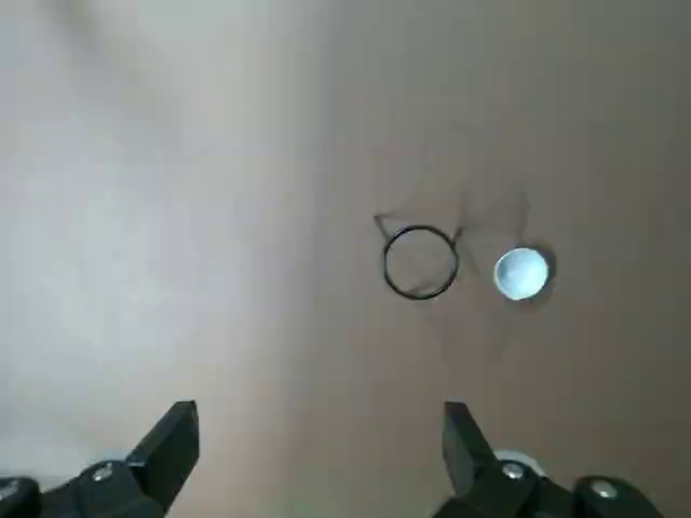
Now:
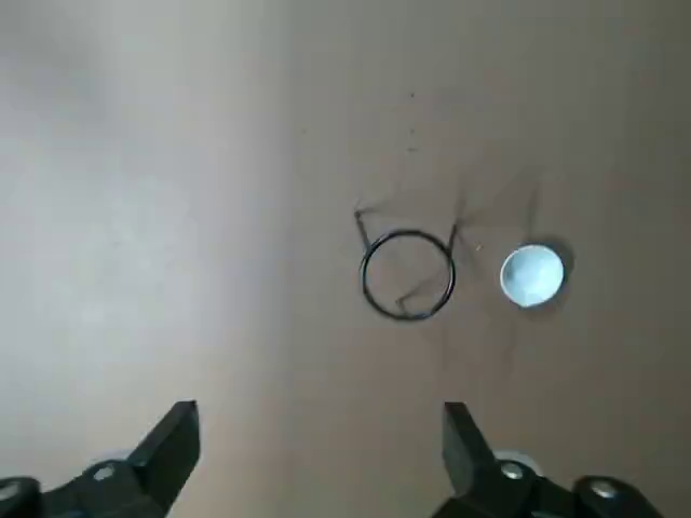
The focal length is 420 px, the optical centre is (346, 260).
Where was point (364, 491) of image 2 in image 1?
[368, 463]
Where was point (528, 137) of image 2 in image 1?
[520, 159]
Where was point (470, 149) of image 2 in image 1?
[473, 166]
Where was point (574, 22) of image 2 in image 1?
[559, 70]
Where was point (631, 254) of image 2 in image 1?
[604, 259]
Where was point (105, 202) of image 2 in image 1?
[165, 194]
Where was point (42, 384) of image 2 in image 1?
[91, 352]
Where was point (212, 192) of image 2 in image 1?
[256, 191]
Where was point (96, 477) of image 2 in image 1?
on the gripper
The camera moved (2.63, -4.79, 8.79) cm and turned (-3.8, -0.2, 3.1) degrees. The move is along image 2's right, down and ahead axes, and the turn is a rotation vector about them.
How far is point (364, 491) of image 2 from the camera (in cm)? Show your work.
Same point in image 1: (368, 463)
Lens distortion: small
With the camera's turn undone = (368, 463) rotated by (3.8, 0.2, -3.1) degrees = (379, 428)
Shift in y = 428 - 491 = -63 px
Pixels from centre = 428 - 260 = 168 px
Depth = (focal length * move down - pixels from centre * move ahead) / shift = (420 * (-4.79) - 168 * 8.79) / (-63) = (-2011.8 - 1476.72) / (-63) = -3488.52 / (-63) = 55.4 cm
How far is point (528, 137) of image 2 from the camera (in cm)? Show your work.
Same point in image 1: (520, 159)
Lens distortion: small
With the camera's turn undone = (520, 159) rotated by (3.8, 0.2, -3.1) degrees = (518, 119)
Shift in y = 119 - 137 = -18 px
Pixels from centre = 119 - 260 = -141 px
Depth = (focal length * move down - pixels from centre * move ahead) / shift = (420 * (-4.79) - (-141) * 8.79) / (-18) = (-2011.8 - (-1239.39)) / (-18) = -772.41 / (-18) = 42.9 cm
